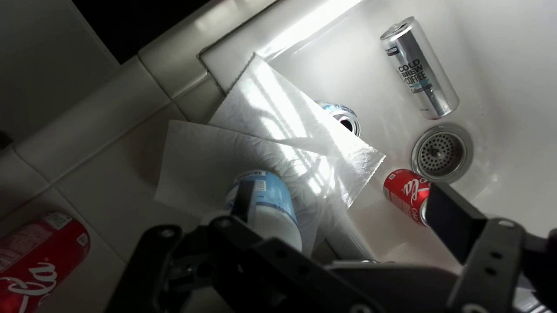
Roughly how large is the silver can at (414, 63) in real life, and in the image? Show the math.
True span ≈ 16.5 cm
Edges: (394, 24), (442, 116)
Span in pixels = √((442 − 394)² + (116 − 24)²) = 104 px
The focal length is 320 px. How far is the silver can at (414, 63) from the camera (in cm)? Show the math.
Depth = focal length × true span / span in pixels = 320 × 16.5 / 104 = 50.8 cm
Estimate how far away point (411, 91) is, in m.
0.515
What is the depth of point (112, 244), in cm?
34.9
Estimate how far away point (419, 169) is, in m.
0.586
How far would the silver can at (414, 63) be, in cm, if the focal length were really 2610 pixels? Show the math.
Depth = focal length × true span / span in pixels = 2610 × 16.5 / 104 = 414.1 cm
